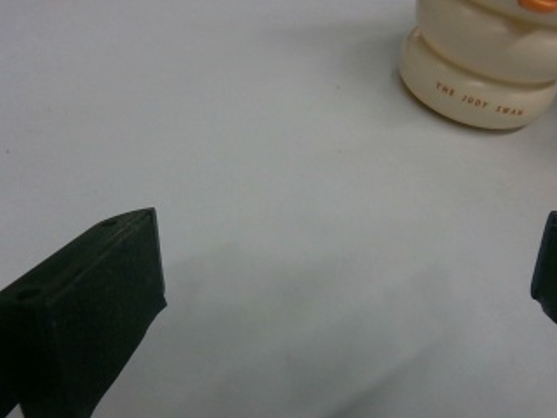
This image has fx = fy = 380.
Question: The spot at pixel (33, 260) is how far from the camera? Answer in a sentence.
Answer: It's about 151 mm away.

Question: The spot at pixel (451, 39) is how far from the camera? Answer in a sentence.
Answer: It's about 194 mm away.

Question: The spot at pixel (314, 103) is how far from the camera? Answer in a sentence.
Answer: It's about 230 mm away.

